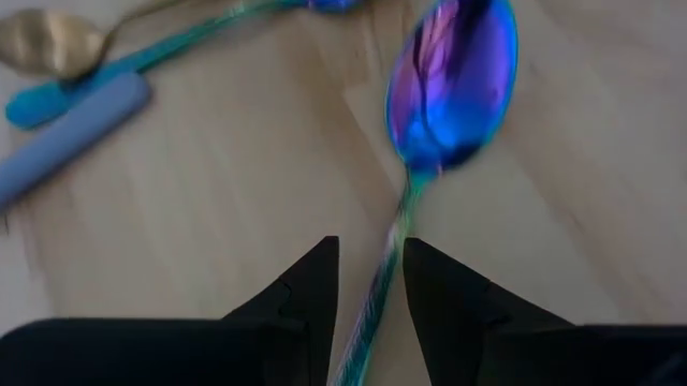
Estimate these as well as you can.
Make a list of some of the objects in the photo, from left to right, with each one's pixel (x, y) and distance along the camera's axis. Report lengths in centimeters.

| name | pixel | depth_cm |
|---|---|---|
| gold spoon | [32, 41] | 14.5 |
| iridescent blue purple spoon | [34, 106] | 15.3 |
| blue handle utensil | [101, 113] | 14.6 |
| iridescent blue purple spoon | [452, 83] | 11.5 |

